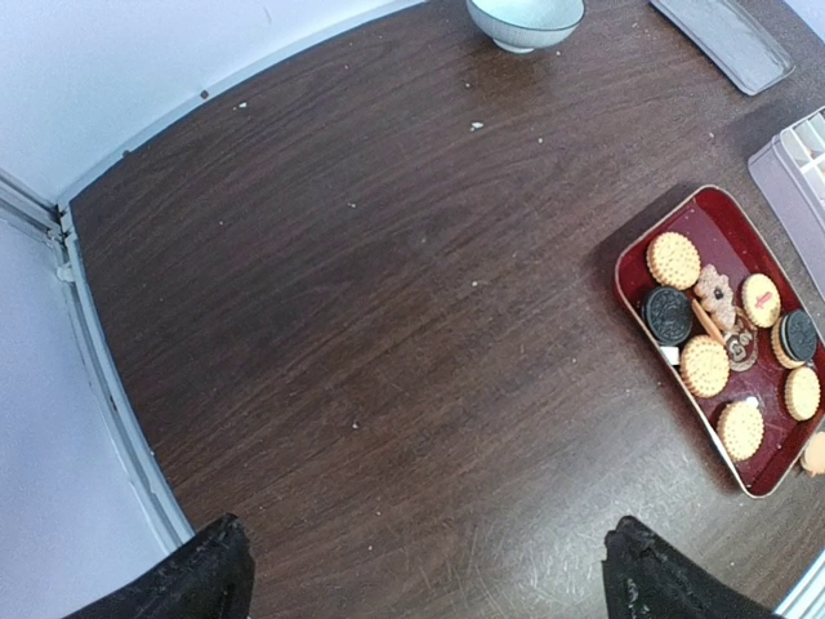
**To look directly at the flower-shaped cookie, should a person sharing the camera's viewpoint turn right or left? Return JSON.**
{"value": "right"}

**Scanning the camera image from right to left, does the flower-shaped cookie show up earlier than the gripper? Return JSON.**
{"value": "yes"}

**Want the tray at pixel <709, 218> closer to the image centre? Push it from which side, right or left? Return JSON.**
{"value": "right"}

